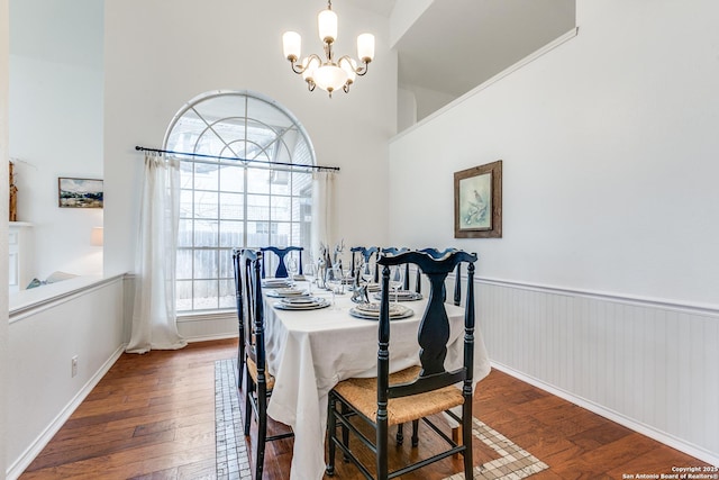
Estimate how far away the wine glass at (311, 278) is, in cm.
383.2
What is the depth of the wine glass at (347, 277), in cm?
251.7
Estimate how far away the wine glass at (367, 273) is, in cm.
208.0
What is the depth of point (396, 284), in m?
1.97
